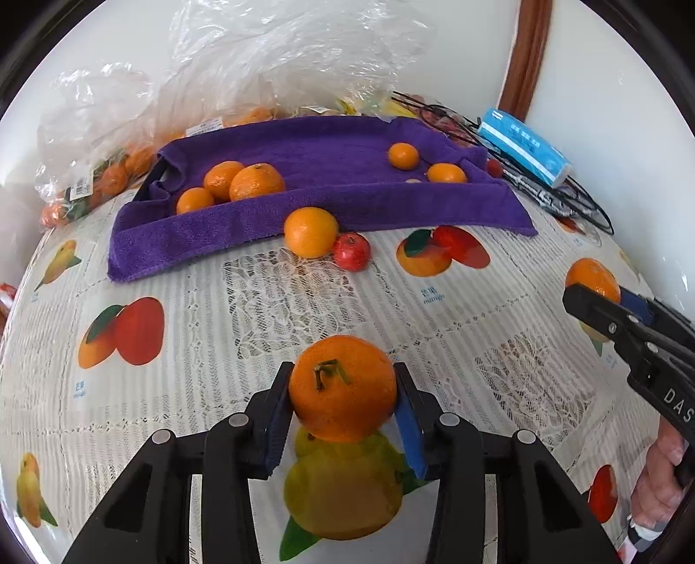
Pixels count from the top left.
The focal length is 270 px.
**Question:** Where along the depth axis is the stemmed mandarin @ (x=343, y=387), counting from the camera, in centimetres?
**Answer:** ~8.8 centimetres

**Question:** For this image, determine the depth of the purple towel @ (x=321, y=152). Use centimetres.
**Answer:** ~28.0 centimetres

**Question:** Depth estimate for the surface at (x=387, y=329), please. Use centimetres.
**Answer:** ~14.9 centimetres

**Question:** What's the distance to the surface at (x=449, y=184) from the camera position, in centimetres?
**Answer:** ~19.0 centimetres

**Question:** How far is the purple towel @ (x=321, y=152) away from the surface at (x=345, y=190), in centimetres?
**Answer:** ~15.1 centimetres

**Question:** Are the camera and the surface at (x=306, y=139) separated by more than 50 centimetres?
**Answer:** no

